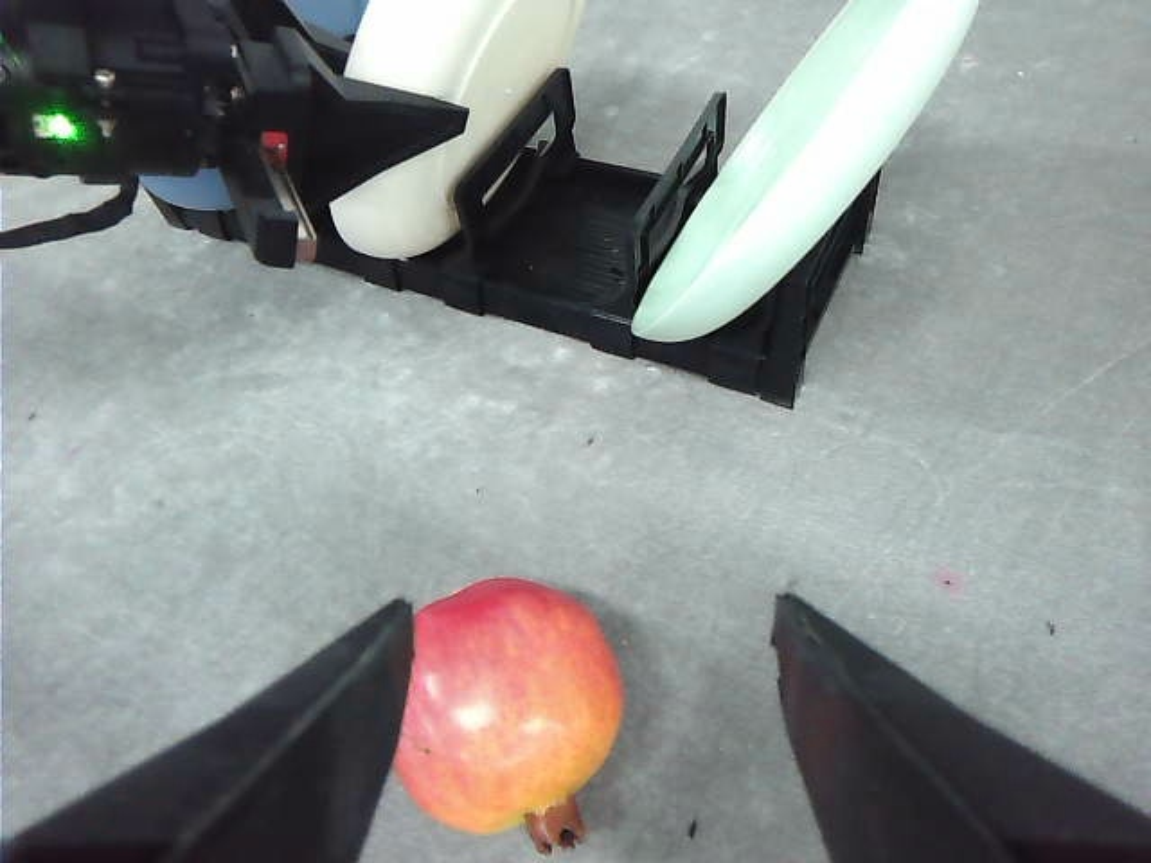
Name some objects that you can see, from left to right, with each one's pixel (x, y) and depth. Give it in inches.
white plate: [488, 58]; 13.5 in
red pomegranate: [517, 689]; 9.4 in
black dish rack: [553, 238]; 17.5 in
light green plate: [860, 88]; 9.4 in

